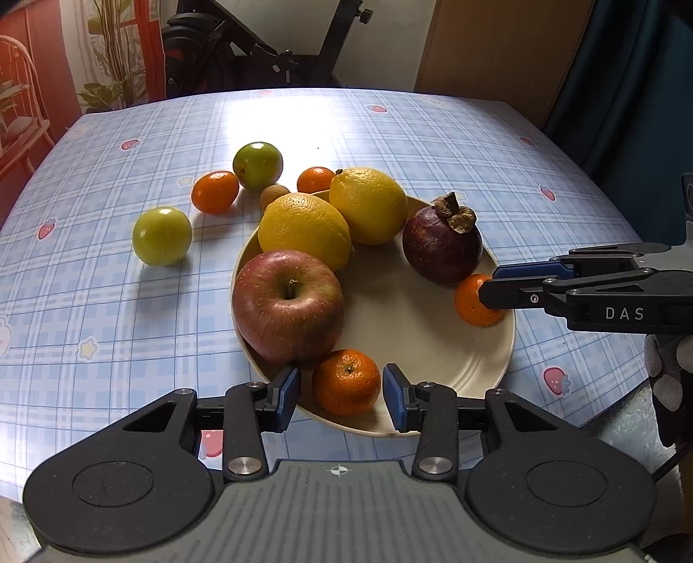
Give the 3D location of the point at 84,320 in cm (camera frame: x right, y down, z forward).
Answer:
(-20.6, 2.2, 19.4)

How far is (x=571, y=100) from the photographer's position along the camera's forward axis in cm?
48.8

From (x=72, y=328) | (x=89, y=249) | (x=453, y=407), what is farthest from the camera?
(x=89, y=249)

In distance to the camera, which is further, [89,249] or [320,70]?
[320,70]

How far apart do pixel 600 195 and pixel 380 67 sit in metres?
1.051

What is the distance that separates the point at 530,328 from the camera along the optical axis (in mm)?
238

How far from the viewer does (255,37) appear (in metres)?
0.816

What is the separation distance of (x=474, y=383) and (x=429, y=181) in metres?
0.233

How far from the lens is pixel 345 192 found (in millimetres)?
220

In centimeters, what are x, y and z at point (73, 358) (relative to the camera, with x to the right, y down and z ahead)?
(-20.4, 5.0, 17.6)

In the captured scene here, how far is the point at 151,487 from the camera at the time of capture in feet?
0.150

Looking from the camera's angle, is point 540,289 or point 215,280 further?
point 215,280

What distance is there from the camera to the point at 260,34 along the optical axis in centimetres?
101.2

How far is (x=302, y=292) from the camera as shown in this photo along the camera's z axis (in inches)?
6.41

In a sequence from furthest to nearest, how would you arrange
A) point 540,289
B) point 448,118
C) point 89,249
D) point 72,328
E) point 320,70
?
point 320,70 → point 448,118 → point 89,249 → point 72,328 → point 540,289

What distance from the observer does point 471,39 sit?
48.3cm

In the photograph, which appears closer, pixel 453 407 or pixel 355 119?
pixel 453 407

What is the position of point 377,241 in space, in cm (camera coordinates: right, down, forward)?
(2.5, -3.8, 23.7)

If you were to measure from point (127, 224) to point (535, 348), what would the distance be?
0.377 m

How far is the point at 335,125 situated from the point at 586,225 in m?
0.370

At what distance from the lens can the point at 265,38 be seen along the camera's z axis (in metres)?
1.028

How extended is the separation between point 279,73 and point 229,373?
104.8 centimetres

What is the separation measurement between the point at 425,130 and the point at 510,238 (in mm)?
213
